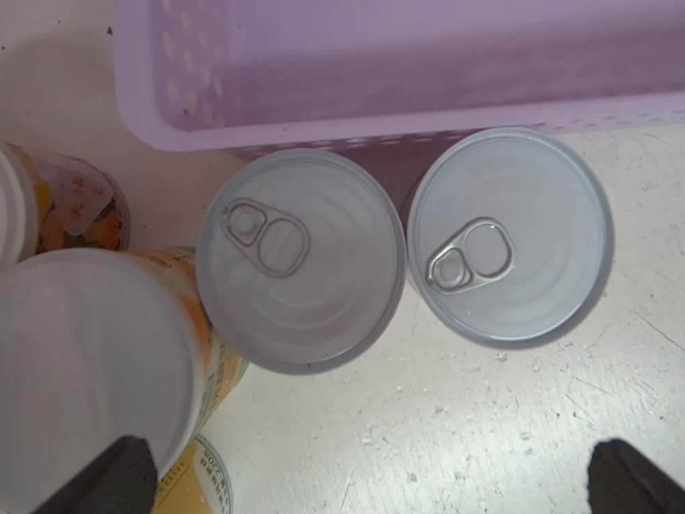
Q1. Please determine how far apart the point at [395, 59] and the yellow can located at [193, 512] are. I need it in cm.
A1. 20.3 cm

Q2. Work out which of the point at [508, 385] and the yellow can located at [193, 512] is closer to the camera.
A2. the yellow can located at [193, 512]

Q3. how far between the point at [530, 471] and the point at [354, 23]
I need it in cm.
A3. 21.9 cm

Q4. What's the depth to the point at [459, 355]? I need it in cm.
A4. 22.5 cm

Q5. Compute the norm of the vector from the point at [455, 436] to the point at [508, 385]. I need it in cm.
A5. 3.4 cm

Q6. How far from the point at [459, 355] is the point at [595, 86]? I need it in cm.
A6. 14.0 cm

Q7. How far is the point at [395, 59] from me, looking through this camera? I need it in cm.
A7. 21.8 cm

